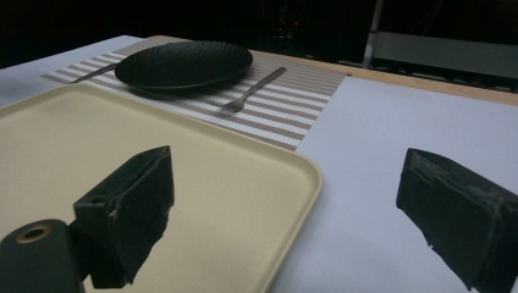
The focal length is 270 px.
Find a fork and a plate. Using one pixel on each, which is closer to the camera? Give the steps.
Fork: pixel (235, 106), depth ≈ 33.5 cm
Plate: pixel (183, 64), depth ≈ 44.2 cm
Comparison: 33.5 < 44.2
Answer: fork
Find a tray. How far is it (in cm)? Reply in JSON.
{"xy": [76, 130], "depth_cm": 29.5}
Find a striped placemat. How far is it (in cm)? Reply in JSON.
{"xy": [277, 116], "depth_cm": 31.7}
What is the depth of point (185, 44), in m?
0.489
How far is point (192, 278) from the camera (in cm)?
16.2
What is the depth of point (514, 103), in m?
0.368
